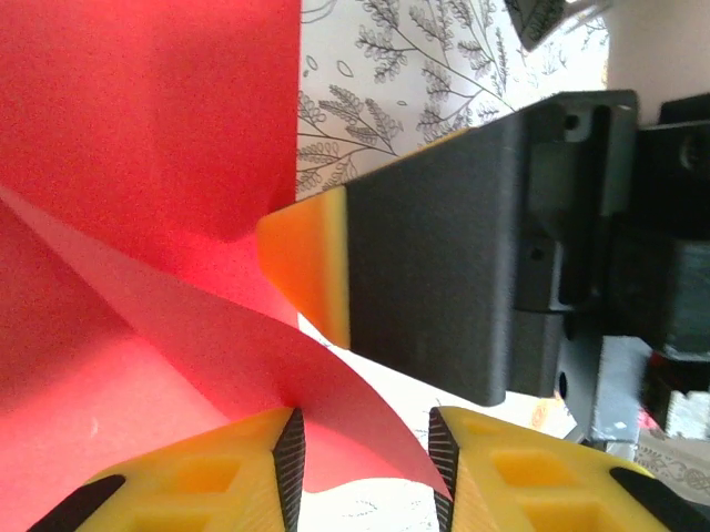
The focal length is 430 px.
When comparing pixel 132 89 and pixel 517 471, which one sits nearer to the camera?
pixel 517 471

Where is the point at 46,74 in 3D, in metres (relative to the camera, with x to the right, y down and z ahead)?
(-0.063, -0.039, 0.087)

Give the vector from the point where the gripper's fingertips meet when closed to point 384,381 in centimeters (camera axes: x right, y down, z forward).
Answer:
(0.9, 1.5, 9.1)

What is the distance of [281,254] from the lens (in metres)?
0.106

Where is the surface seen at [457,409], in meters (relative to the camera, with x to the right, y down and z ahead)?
(0.020, 0.028, 0.086)

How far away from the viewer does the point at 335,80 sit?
13.6 cm

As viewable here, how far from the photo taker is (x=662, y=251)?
2.69 inches

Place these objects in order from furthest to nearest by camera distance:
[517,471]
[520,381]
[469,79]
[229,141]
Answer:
[469,79] > [229,141] > [520,381] > [517,471]

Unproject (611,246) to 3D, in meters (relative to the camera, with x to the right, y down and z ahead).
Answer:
(0.050, -0.004, 0.084)

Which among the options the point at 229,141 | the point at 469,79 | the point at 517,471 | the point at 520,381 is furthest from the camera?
the point at 469,79

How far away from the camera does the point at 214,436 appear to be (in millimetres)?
76

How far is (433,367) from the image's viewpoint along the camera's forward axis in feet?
0.294

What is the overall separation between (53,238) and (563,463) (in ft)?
0.348

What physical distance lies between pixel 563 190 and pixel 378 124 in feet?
0.271

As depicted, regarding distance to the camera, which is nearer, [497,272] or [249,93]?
[497,272]

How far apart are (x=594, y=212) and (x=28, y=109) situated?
0.115 m

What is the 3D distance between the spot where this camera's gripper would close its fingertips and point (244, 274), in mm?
58

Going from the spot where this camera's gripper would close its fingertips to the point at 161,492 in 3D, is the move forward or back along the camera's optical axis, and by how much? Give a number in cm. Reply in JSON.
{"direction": "back", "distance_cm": 3.4}

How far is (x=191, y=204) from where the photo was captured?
113 millimetres

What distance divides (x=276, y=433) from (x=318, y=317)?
28 millimetres

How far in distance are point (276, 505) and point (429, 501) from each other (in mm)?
192

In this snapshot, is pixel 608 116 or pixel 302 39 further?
pixel 302 39

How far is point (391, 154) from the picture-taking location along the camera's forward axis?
16.0 cm

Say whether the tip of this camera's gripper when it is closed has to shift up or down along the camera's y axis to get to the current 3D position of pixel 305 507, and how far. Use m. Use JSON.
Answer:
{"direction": "down", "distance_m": 0.058}

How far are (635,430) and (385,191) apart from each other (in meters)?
0.069

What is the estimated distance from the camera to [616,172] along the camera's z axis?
81 millimetres

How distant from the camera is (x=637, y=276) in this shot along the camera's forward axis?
0.247ft
